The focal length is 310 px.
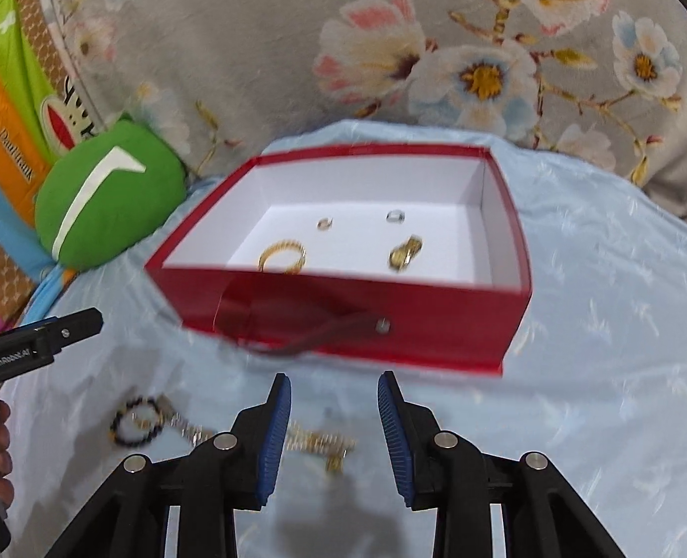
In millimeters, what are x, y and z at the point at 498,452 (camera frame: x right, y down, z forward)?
(109, 116, 169)

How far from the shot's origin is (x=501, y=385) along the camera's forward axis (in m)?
0.207

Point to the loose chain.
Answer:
(319, 443)

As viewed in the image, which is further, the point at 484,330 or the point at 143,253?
the point at 143,253

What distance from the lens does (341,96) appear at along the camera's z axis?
441 millimetres

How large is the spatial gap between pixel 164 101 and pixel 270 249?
1.314ft

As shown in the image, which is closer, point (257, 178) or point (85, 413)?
point (85, 413)

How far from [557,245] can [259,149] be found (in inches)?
20.27

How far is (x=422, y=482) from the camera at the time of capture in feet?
0.198

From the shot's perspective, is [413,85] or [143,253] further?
[143,253]

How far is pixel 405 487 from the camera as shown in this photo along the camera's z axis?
64 millimetres

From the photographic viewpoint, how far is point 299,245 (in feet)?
1.231

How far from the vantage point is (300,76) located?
16.50 inches

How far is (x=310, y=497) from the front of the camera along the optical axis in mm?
168

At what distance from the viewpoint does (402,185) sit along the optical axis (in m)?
0.391

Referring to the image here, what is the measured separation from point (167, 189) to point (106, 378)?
15.93 inches

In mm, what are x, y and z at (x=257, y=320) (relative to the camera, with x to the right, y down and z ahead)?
(-72, 34, 251)

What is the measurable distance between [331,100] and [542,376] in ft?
1.578
